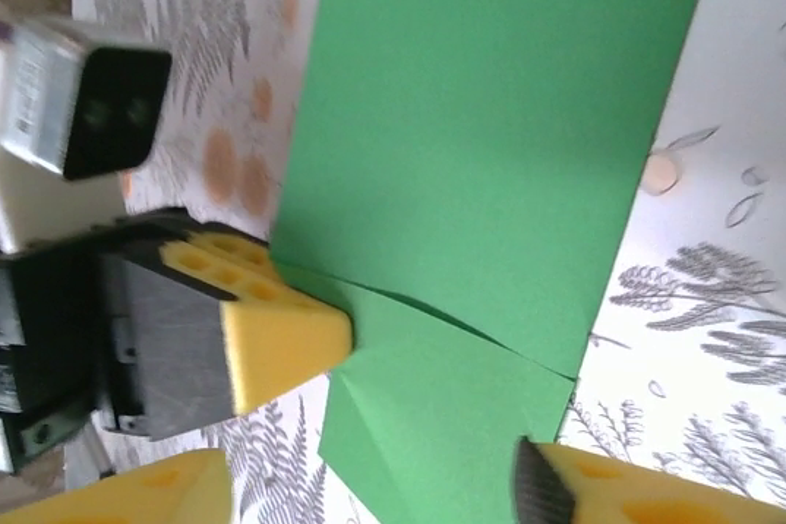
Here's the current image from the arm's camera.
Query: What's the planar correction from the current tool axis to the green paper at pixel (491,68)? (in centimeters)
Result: right by 3.3; up by 5.2
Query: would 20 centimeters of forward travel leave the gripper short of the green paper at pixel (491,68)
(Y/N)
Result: N.
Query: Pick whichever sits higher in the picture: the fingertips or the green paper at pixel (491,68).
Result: The green paper at pixel (491,68).
